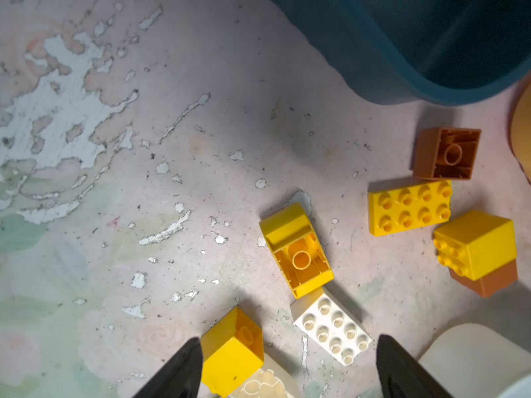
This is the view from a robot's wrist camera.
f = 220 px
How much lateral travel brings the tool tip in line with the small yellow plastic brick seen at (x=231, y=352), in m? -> left by 0.038 m
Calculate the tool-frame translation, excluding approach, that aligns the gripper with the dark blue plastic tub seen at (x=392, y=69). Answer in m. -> right by 0.043 m; up by 0.096 m
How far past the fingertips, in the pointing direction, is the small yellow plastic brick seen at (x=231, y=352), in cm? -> 3.6 cm
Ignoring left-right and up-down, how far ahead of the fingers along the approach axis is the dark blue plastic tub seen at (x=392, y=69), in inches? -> 1.7 in
